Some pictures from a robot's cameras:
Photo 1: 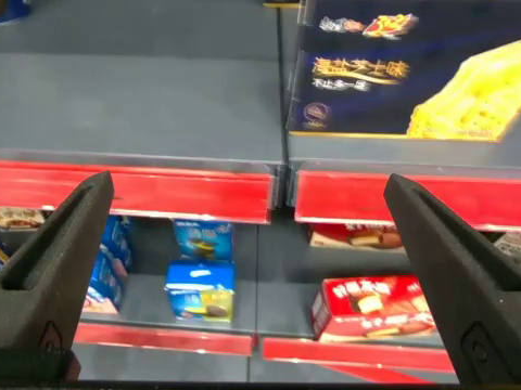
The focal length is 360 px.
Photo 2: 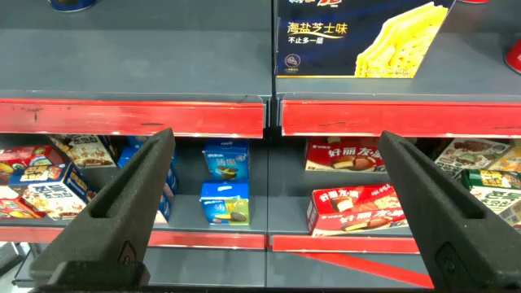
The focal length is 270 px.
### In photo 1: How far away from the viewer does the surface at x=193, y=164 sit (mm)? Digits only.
239

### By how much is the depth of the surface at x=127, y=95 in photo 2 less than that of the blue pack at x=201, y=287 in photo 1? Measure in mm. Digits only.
183

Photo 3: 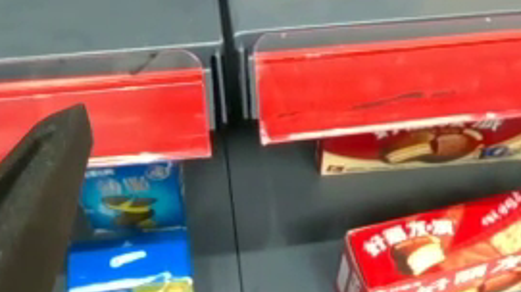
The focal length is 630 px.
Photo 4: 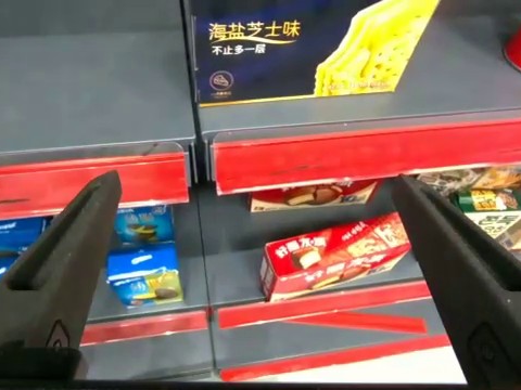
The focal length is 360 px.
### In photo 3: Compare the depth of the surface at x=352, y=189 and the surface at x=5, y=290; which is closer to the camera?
surface at x=5, y=290

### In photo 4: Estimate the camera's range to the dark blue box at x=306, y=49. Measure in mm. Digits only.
224

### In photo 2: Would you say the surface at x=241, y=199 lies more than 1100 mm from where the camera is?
No.

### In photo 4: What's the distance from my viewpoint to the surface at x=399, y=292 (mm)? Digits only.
597

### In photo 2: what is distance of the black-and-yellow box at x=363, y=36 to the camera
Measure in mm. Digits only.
246

